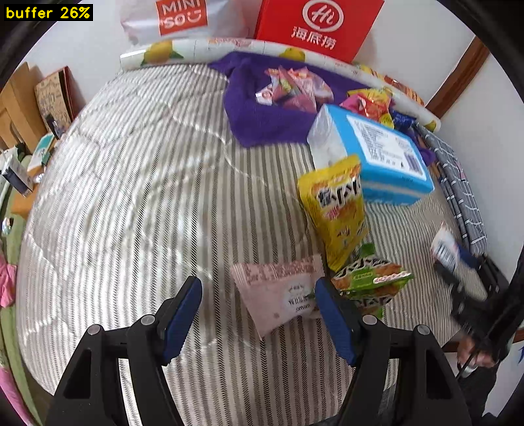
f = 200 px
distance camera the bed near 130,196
Around 0.155 m.
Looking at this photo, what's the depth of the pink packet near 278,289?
Around 0.129 m.
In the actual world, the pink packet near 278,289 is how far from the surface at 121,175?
Around 0.178 m.
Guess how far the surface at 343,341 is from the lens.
Around 0.068 m.
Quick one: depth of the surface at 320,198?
Around 0.160 m.
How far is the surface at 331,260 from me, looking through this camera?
Around 0.153 m.
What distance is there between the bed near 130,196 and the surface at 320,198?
Around 0.167 m.
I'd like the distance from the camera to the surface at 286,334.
Around 0.138 m.
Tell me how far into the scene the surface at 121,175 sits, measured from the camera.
Around 0.161 m.
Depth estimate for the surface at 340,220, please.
Around 0.144 m.
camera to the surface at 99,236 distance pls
Around 0.134 m.
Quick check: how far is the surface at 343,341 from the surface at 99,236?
Around 0.189 m.
